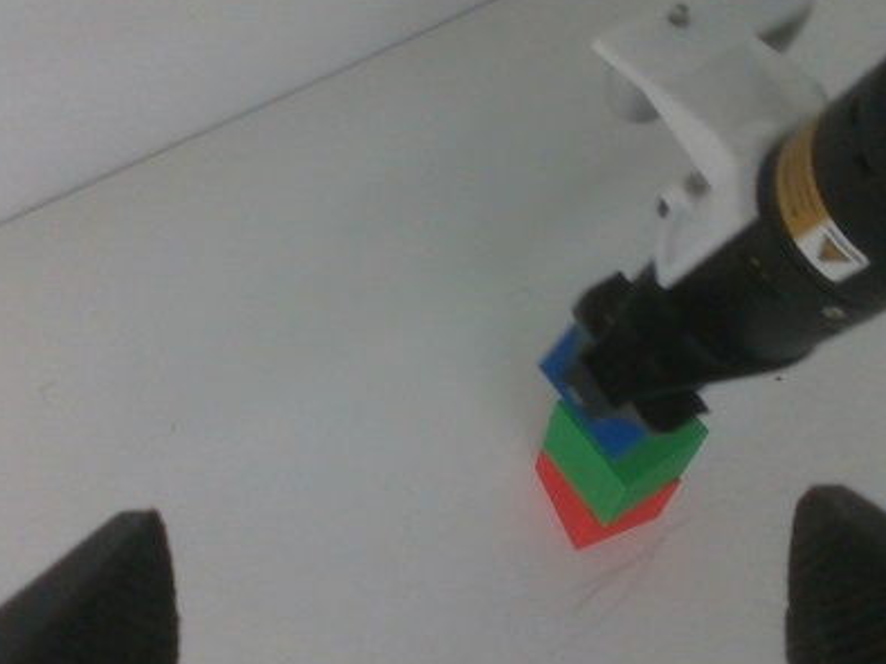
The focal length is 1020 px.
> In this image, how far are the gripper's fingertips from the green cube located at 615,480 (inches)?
13.8 in
